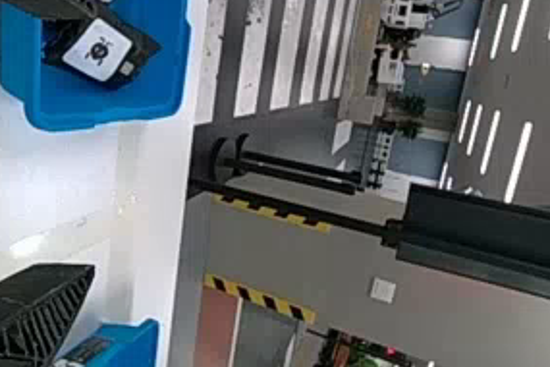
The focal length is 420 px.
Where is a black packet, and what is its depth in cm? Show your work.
Location: (97, 47)
Endpoints: (85, 76), (111, 11)
Apparent size = √((111 − 85)² + (76 − 11)²) = 70 px
True size ≈ 7.5 cm
Distance from the camera = focal length × true size / apparent size = 420 × 7.5 / 70 = 45.0 cm
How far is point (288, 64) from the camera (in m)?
3.756
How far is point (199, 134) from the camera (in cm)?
246.0
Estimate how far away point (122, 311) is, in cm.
65.7
